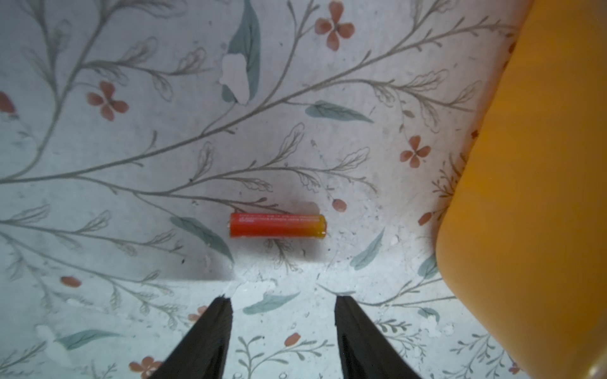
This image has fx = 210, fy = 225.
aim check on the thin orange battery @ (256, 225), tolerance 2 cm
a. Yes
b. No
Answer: b. No
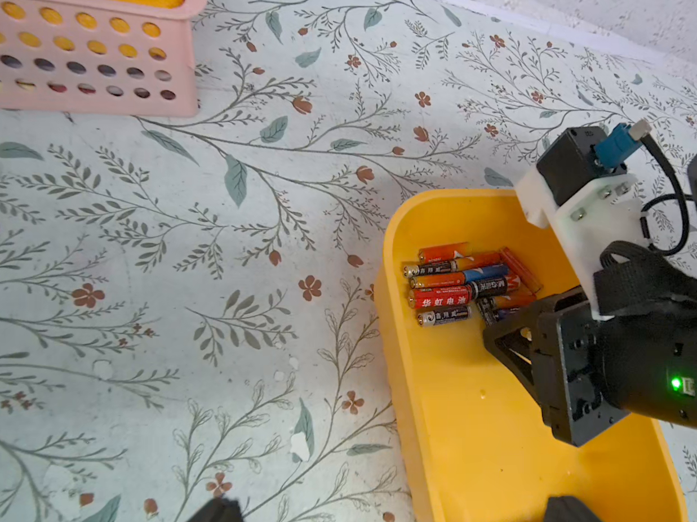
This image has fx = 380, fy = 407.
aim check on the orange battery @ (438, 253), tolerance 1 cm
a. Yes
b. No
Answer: b. No
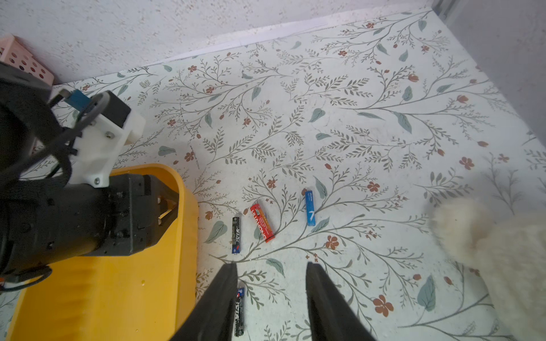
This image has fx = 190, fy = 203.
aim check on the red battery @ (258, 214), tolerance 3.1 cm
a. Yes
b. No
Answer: b. No
